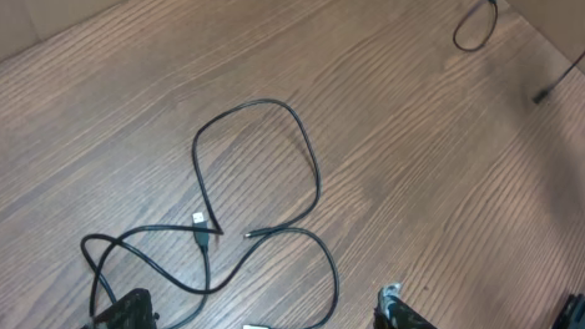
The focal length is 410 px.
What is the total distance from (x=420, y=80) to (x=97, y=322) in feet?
2.21

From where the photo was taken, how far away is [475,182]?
633 millimetres

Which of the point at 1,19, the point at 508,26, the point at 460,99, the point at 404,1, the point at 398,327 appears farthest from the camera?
the point at 508,26

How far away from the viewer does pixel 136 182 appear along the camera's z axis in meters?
0.48

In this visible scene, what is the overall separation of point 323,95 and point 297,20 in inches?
5.38

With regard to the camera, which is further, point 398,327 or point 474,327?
point 474,327

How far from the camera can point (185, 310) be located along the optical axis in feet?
1.46

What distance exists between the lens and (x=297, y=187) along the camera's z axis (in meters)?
0.54

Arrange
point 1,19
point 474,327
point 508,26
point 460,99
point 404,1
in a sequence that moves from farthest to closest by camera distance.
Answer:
point 508,26 → point 404,1 → point 460,99 → point 474,327 → point 1,19

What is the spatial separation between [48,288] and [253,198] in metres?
0.25

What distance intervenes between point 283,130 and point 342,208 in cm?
13.4

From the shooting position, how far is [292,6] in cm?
65.3

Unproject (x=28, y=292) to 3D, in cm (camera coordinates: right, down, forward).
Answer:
(-27.7, 13.4, 40.4)

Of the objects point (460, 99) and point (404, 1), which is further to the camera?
point (404, 1)

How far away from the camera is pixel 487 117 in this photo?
0.69 m

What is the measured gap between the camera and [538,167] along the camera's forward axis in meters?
0.68

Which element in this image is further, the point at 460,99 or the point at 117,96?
the point at 460,99

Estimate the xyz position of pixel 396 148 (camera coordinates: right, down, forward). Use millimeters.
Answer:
(152, -23, 611)

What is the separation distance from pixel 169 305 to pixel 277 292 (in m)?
0.13

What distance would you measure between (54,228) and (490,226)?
1.917 feet

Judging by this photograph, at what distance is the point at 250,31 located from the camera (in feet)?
2.00

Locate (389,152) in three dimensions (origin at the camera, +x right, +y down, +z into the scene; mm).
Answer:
(142, -17, 606)

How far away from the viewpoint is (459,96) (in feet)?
2.26
